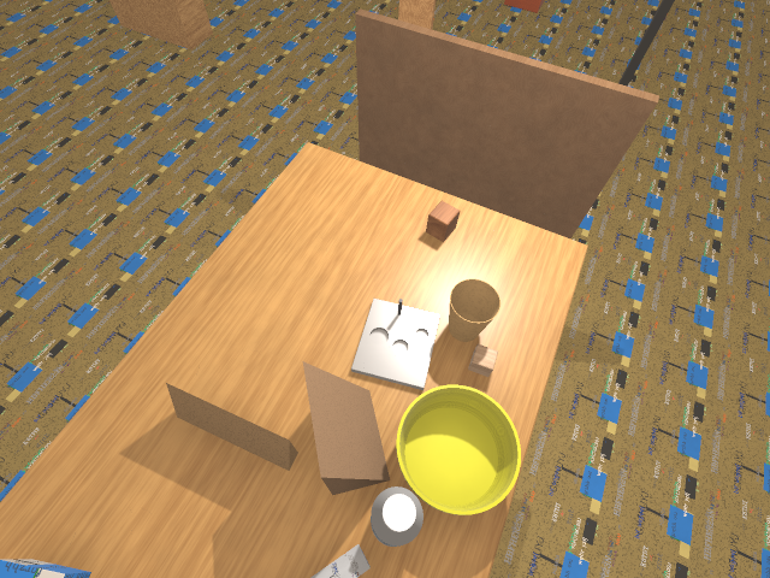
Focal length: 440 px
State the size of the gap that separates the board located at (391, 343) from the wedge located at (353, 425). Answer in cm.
1.9
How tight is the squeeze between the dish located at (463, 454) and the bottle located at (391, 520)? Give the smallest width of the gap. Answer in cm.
0.6
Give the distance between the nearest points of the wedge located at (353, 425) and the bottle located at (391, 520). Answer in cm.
1.6
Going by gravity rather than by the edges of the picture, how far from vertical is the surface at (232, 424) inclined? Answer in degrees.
17
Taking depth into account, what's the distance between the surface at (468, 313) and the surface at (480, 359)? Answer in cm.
8.3
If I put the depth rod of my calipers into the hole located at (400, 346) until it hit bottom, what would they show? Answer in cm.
0.6
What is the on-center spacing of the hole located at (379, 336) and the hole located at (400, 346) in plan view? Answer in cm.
3.3
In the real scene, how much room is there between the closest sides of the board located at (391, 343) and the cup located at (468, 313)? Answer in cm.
1.3
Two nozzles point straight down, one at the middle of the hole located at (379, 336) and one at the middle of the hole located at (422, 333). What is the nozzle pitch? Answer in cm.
5.9
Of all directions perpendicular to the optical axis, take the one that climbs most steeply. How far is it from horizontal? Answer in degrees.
31
